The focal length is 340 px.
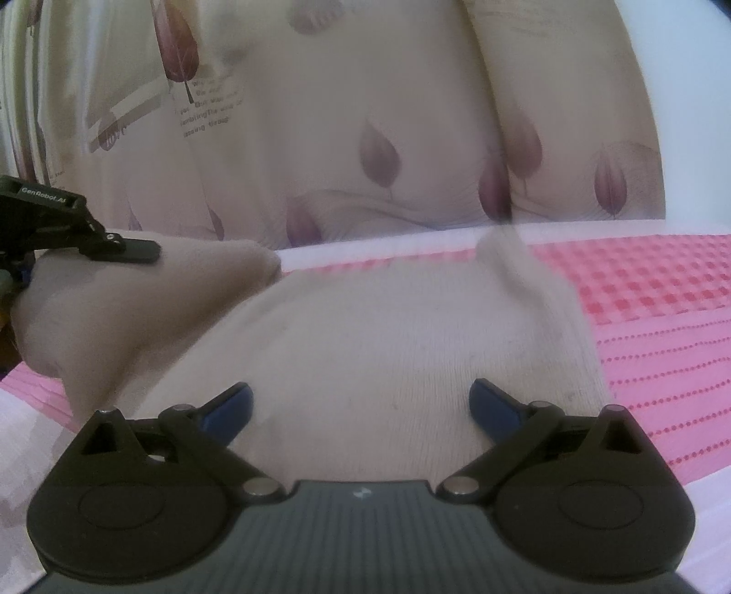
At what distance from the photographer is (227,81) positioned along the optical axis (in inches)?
14.50

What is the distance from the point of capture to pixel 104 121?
0.424 metres

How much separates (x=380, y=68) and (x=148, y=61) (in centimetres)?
39.8

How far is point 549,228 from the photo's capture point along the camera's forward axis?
356 mm

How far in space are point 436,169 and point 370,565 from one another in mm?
430

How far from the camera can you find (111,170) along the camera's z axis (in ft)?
1.580

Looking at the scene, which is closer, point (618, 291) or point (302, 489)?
point (302, 489)

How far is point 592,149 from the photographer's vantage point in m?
0.315

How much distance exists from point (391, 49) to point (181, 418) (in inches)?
16.64

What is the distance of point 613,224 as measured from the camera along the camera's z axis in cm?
33.1

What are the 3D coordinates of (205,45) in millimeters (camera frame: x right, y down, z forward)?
(-230, -371, 329)

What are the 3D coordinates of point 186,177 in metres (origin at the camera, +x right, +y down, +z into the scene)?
(-0.302, -0.215, 0.474)

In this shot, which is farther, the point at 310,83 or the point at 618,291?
the point at 310,83

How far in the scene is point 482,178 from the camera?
1.287 ft

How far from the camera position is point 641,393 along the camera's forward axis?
0.149 metres

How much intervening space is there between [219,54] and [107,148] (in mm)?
319
